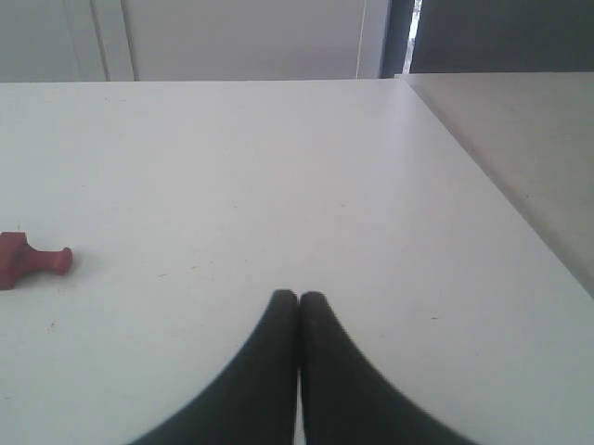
[INFO] distance camera to the point at (438, 416) (metres): 0.268
[INFO] camera depth of the point at (485, 222) (metres): 0.423
[INFO] the point at (445, 222) distance to camera (metres): 0.423
[INFO] distance camera to the point at (36, 213) (metres): 0.425
[INFO] the point at (188, 91) to the point at (18, 72) dist (metres): 0.446
[INFO] measured depth of the point at (106, 231) (metres): 0.405
[INFO] true distance the point at (36, 213) to the point at (485, 222) (metres): 0.413
[INFO] 3D dist the point at (106, 231) to the point at (445, 222) (metres): 0.305
